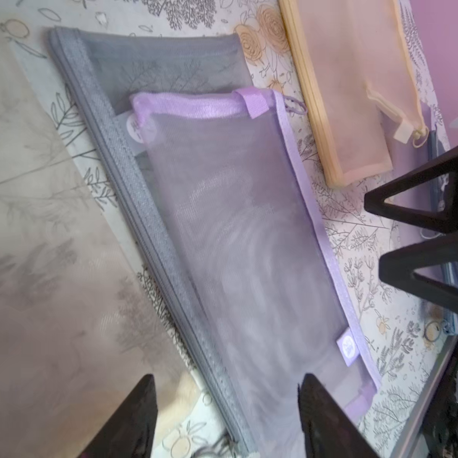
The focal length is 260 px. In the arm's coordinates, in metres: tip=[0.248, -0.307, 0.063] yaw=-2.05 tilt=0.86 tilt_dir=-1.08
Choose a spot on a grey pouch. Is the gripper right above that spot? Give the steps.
Grey pouch: at (109, 67)
Spot straight below the gripper: (179, 356)
Offset right in the picture ≈ -0.047 m
Offset up in the picture ≈ 0.140 m
Picture right, in the arm's axes = (cos(yaw), sin(yaw)) = (cos(-2.05), sin(-2.05)) = (-0.461, -0.887)
Picture up, in the arm's axes = (-sin(yaw), cos(yaw)) = (0.887, -0.461)
Move = offset right × picture right + offset up × picture up = -0.047 × (-0.461, -0.887) + 0.140 × (0.887, -0.461) = (0.146, -0.023) m
Target = tip + move = (0.248, -0.307) + (0.146, -0.023) = (0.394, -0.330) m
Distance to move = √(0.146² + (-0.023)²) = 0.148 m
Lined up (within 0.02 m)? 0.148 ≥ 0.02, so no
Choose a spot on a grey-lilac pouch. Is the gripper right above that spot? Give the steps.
Grey-lilac pouch: at (239, 206)
Spot straight below the gripper: (179, 356)
Offset right in the picture ≈ 0.036 m
Offset up in the picture ≈ 0.083 m
Picture right, in the arm's axes = (cos(yaw), sin(yaw)) = (cos(-2.05), sin(-2.05)) = (-0.461, -0.887)
Picture up, in the arm's axes = (-sin(yaw), cos(yaw)) = (0.887, -0.461)
Move = offset right × picture right + offset up × picture up = 0.036 × (-0.461, -0.887) + 0.083 × (0.887, -0.461) = (0.057, -0.070) m
Target = tip + move = (0.248, -0.307) + (0.057, -0.070) = (0.305, -0.377) m
Distance to move = √(0.057² + (-0.070)²) = 0.090 m
Lined up (within 0.02 m)? 0.090 ≥ 0.02, so no
